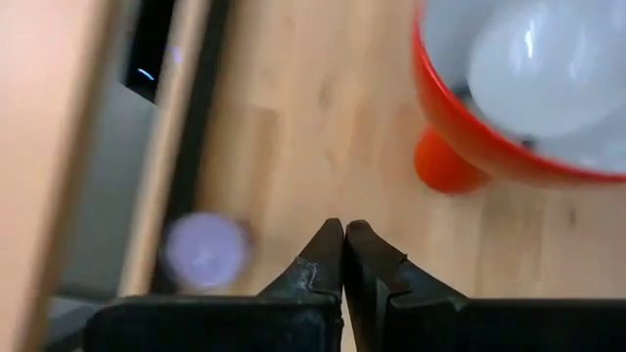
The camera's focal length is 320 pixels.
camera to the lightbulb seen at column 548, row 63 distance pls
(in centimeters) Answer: 12
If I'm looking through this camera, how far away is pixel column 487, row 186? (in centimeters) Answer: 24
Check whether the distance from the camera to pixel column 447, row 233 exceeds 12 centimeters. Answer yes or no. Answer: Yes.
